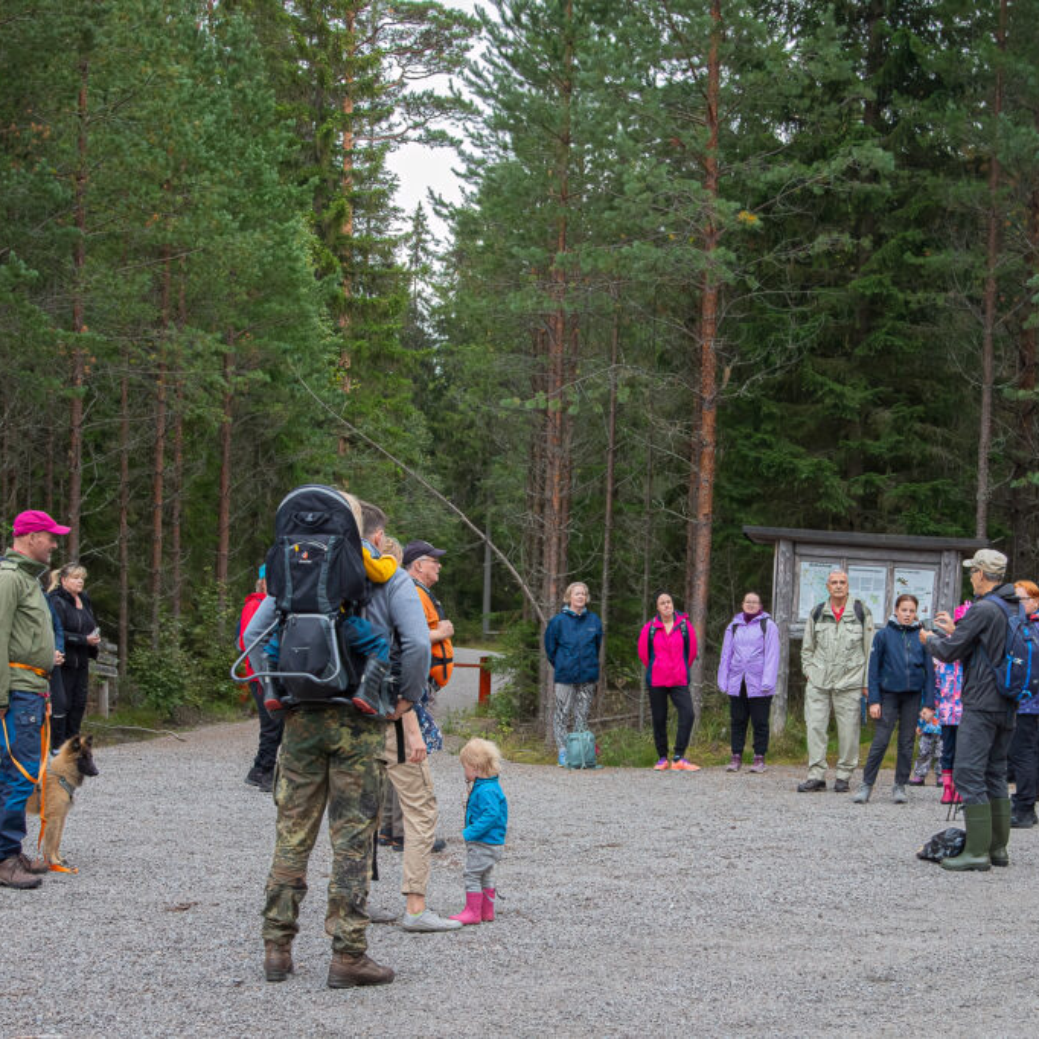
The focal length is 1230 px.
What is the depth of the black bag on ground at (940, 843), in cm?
811.7
